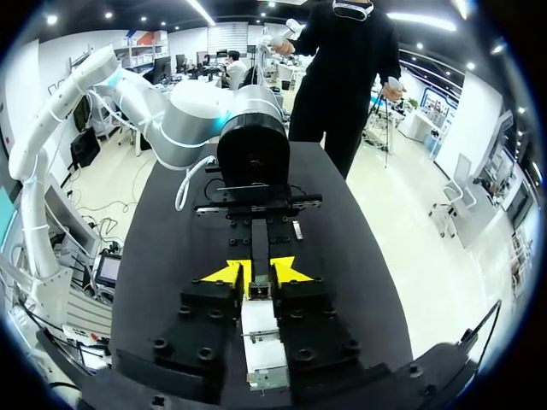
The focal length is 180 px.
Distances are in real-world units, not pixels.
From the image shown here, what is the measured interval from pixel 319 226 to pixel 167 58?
10.111 ft

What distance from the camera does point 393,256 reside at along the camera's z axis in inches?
47.13

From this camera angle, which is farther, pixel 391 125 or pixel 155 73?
pixel 391 125

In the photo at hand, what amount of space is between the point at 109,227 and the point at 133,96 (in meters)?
1.55

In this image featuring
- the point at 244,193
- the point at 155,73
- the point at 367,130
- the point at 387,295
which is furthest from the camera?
the point at 367,130

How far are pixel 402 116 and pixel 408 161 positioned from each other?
823 millimetres

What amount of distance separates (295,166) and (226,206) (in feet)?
1.51

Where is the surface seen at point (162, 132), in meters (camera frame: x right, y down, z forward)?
(-0.187, -0.125, 0.281)

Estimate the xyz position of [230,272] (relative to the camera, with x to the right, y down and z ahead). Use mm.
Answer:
(-21, 46, 107)

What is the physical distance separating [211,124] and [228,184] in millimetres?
148

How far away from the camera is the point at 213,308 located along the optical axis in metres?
0.07

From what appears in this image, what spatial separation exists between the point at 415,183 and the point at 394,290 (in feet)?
8.27

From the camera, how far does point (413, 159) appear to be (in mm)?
2398

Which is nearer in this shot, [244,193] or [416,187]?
[244,193]

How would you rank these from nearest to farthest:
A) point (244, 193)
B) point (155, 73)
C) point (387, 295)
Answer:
point (244, 193) < point (387, 295) < point (155, 73)

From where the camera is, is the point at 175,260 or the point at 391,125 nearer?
the point at 175,260

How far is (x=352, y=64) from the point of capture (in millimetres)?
578

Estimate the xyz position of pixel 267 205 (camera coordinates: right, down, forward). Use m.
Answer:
(0.003, 0.005, 0.178)

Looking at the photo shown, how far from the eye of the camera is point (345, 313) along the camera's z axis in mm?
292

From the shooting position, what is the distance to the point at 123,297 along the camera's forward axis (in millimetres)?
275

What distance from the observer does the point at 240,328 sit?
0.904ft

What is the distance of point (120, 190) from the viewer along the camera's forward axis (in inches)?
60.64

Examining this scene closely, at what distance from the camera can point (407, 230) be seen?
1.39 m
